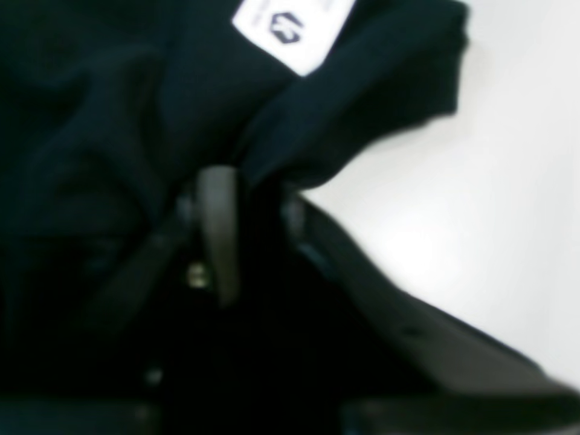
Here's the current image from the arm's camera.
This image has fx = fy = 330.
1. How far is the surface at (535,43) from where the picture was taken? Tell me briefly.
That's 128 mm.
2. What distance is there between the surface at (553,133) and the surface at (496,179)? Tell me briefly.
approx 27 mm
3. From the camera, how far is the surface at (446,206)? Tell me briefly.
Looks like 116 mm.
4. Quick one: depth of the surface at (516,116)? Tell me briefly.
123 mm or so.
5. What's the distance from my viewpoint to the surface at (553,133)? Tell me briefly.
124 mm from the camera.
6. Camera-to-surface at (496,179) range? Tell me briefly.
Somewhere near 119 mm.
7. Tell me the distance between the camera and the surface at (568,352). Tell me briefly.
Maybe 114 mm.
